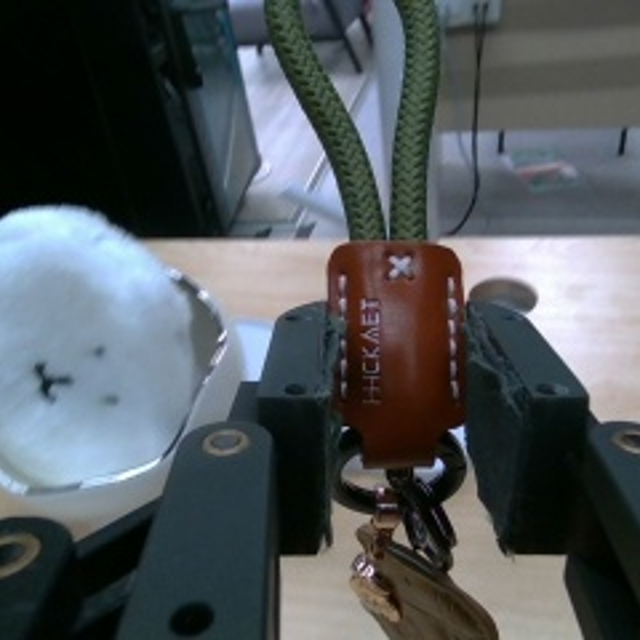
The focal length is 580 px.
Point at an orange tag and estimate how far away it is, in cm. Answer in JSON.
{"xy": [396, 300], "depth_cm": 9.5}
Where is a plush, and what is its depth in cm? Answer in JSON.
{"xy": [84, 374], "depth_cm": 27.3}
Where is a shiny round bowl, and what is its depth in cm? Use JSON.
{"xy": [94, 500], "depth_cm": 25.7}
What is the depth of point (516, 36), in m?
1.333
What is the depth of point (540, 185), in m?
1.913
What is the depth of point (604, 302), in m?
0.415
